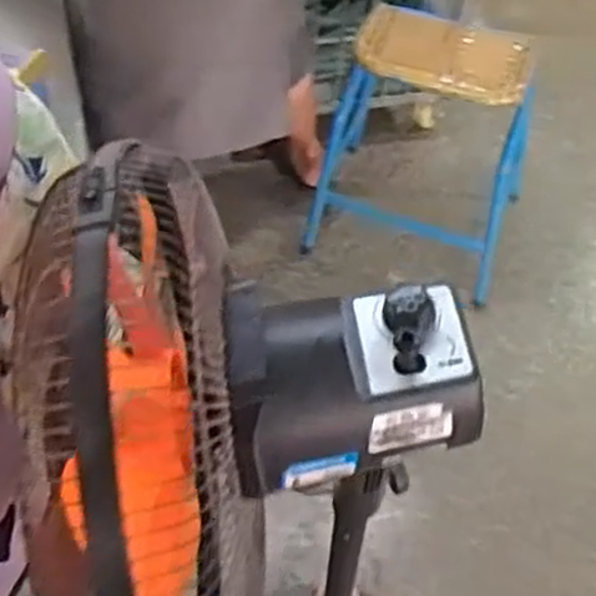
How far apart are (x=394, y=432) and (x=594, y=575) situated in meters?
1.102

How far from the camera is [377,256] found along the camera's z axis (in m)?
1.913

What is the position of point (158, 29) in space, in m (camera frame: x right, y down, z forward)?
(-0.190, -0.372, 1.175)

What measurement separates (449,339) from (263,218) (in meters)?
1.382

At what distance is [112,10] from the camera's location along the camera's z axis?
114.8 cm

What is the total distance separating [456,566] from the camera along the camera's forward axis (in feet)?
4.870

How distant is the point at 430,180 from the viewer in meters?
1.951

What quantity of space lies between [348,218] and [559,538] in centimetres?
81.7

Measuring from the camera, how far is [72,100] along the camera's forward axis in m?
1.022

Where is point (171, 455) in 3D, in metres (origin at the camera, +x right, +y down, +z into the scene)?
(-0.070, 0.087, 0.535)

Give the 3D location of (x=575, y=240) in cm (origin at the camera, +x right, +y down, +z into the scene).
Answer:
(61.2, -12.6, 182.9)

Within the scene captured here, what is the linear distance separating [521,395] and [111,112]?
3.007ft

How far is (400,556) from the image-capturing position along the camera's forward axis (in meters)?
1.489

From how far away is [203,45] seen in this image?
3.931ft

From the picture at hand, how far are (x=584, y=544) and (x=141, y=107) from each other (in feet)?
3.349

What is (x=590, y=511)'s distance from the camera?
1517 mm

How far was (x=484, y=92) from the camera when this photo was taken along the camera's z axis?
1.393 m
